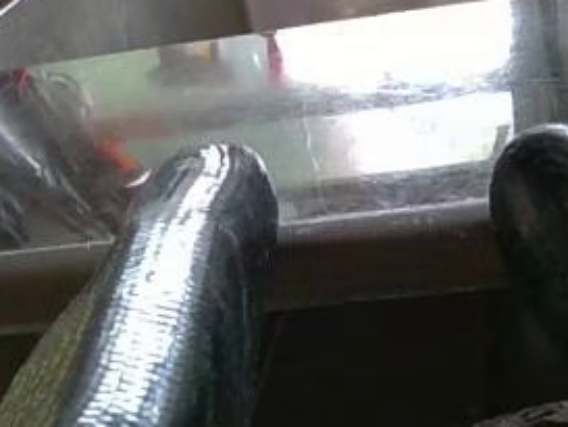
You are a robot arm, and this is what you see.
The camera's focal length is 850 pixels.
[request] Pick the farther one: point (452,221) or point (69,36).
[reply] Point (69,36) is the more distant one.
[request] Estimate depth: point (148,15).
[reply] Roughly 42.9 centimeters.
[request] I'd like the distance from the camera to point (136,321).
[reply] It's roughly 6.5 centimeters from the lens.
[request] Give the depth of point (69,261) relative to the camera.
[reply] Estimated at 13.3 centimeters.
